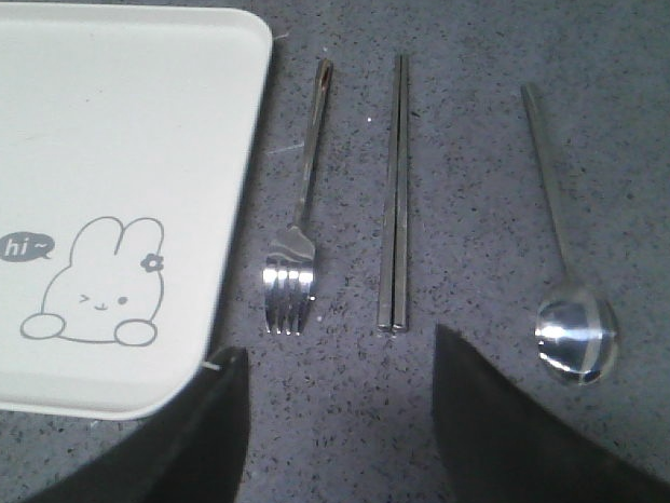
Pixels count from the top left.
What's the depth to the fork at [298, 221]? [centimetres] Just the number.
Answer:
28.1
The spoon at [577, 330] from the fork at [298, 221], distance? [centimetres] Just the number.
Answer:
14.5
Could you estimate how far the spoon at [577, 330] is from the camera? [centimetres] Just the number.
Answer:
24.7
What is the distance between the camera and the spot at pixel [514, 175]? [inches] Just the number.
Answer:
11.5
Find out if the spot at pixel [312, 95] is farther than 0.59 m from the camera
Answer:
Nope.
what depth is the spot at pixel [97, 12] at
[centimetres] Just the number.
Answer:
35.7
